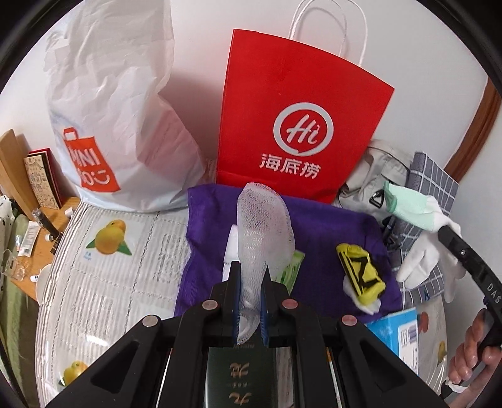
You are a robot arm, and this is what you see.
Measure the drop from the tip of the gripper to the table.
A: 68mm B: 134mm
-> B
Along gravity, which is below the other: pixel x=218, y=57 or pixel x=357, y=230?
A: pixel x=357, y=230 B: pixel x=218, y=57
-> A
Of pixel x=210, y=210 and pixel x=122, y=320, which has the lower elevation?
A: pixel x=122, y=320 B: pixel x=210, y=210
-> A
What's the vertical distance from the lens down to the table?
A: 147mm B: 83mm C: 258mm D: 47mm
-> C
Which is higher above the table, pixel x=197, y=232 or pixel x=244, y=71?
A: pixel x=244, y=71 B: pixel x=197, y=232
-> A
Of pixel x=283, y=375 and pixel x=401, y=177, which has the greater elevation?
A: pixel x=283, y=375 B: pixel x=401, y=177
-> B
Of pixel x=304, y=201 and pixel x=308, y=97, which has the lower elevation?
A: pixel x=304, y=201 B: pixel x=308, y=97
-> A
